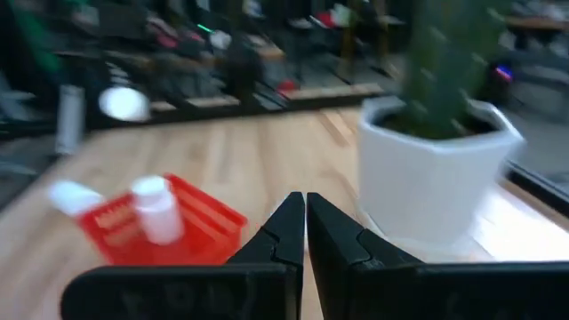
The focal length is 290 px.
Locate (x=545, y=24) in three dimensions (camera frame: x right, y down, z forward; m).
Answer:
(2.530, -1.288, 2.767)

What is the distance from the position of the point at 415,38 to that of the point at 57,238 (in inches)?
17.76

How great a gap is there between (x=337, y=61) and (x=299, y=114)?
3826mm

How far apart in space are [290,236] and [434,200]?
22.3 cm

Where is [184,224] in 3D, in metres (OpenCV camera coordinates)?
(-0.121, 0.081, 0.356)

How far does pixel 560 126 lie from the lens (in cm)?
256.1

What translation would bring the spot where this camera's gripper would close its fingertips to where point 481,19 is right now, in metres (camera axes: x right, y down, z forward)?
(0.136, -0.121, 0.103)

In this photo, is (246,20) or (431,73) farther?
(246,20)

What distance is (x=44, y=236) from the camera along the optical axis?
1.162ft

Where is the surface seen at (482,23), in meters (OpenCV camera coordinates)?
(0.148, -0.100, 0.213)

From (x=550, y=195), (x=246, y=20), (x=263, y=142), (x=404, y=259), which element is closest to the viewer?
(x=404, y=259)

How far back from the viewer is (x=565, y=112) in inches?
106.16

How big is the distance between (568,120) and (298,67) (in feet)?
9.933

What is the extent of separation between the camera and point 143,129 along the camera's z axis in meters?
0.666

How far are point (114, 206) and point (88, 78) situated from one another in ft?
1.444

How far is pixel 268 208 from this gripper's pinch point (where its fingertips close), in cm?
28.4

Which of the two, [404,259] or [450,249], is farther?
[450,249]

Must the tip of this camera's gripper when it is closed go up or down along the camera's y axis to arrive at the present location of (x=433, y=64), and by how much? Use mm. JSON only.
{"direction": "up", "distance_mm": 95}

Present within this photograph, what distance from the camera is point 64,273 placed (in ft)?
0.997

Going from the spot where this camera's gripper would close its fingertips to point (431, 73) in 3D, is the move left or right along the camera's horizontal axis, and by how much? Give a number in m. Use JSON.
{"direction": "right", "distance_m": 0.112}

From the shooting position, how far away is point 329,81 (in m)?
3.759

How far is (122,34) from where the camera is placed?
354mm

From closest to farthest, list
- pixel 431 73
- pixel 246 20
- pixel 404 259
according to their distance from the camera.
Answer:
pixel 404 259 < pixel 431 73 < pixel 246 20

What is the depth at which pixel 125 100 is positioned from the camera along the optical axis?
13.30 inches

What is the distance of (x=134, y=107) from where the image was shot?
0.342 m

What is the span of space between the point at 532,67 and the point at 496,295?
3.908 m
